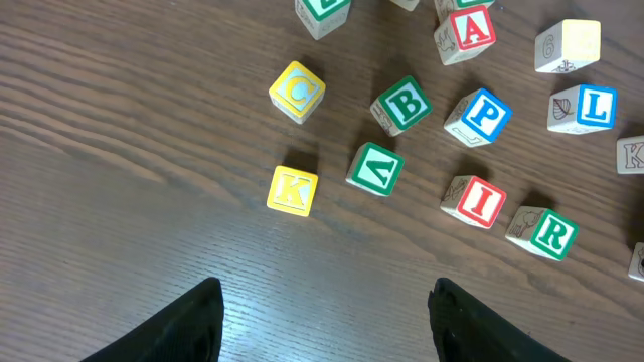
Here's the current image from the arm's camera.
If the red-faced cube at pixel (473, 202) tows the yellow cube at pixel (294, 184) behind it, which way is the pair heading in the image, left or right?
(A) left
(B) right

(B) right

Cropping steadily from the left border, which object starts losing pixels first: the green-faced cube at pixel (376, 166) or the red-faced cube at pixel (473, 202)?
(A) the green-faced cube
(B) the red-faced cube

(A) the green-faced cube

